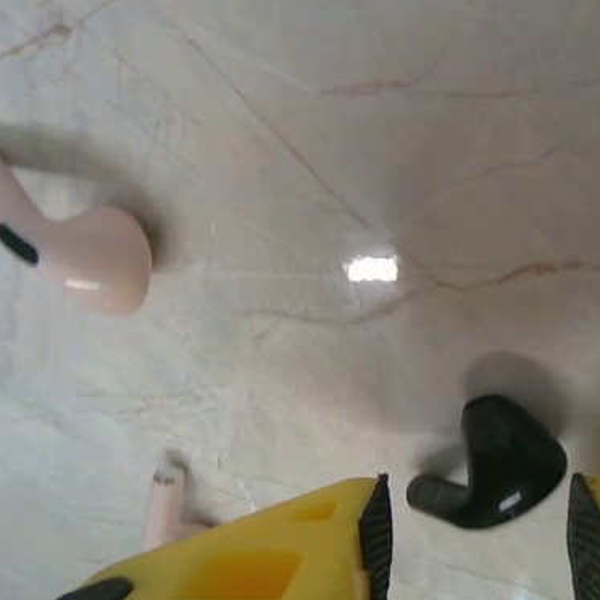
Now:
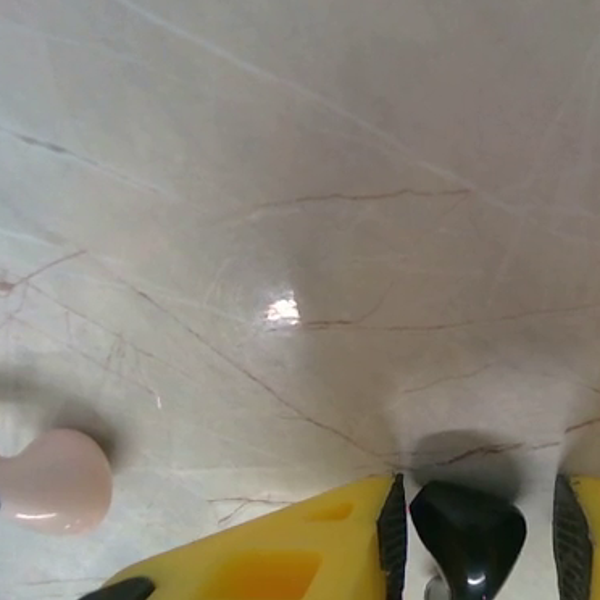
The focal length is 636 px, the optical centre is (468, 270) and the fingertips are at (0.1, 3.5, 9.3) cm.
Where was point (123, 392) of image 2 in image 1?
[169, 169]
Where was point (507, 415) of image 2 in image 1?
[569, 221]
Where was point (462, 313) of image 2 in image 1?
[529, 76]
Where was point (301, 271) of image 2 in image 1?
[356, 14]
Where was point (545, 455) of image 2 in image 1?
out of view
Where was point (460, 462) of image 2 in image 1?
[511, 282]
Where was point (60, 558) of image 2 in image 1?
[105, 367]
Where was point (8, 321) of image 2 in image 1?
[65, 75]
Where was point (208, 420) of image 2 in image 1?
[250, 209]
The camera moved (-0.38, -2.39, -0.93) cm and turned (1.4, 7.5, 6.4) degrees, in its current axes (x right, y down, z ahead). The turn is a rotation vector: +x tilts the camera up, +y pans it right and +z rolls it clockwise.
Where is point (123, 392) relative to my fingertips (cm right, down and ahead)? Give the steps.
In image 1: (169, 169)
Lens distortion: small
Without the rotation = (169, 169) rotated by (-1.4, -7.5, -6.4) degrees = (52, 219)
Shift in y = 219 − 392 = -173 px
Pixels from centre = 219 − 270 = -51 px
Depth = (focal length × move down − pixels from centre × move ahead) / shift = (636 × (-2.39) − (-51) × (-0.93)) / (-173) = (-1520.04 − 47.43) / (-173) = -1567.47 / (-173) = 9.1 cm
Right of the camera = (x − centre x) × depth / focal length = (123 − 468) × 9.1 / 636 = -4.9 cm
Down from the camera = (y − centre y) × depth / focal length = (392 − 270) × 9.1 / 636 = 1.7 cm
Offset = (right, down, depth) − fingertips = (-4.9, 1.7, 9.1) − (0.1, 3.5, 9.3) = (-5.0, -1.8, -0.2) cm
Would the fingertips close on that exact spot? no
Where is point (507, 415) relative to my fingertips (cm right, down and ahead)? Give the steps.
In image 1: (569, 221)
Lens distortion: small
Without the rotation = (569, 221) rotated by (-1.4, -7.5, -6.4) degrees = (480, 231)
Shift in y = 231 − 415 = -184 px
Pixels from centre = 231 − 270 = -39 px
Depth = (focal length × move down − pixels from centre × move ahead) / shift = (636 × (-2.39) − (-39) × (-0.93)) / (-184) = (-1520.04 − 36.27) / (-184) = -1556.31 / (-184) = 8.5 cm
Right of the camera = (x − centre x) × depth / focal length = (507 − 468) × 8.5 / 636 = 0.5 cm
Down from the camera = (y − centre y) × depth / focal length = (415 − 270) × 8.5 / 636 = 1.9 cm
Offset = (right, down, depth) − fingertips = (0.5, 1.9, 8.5) − (0.1, 3.5, 9.3) = (0.4, -1.6, -0.8) cm
Would the fingertips close on that exact spot? maybe
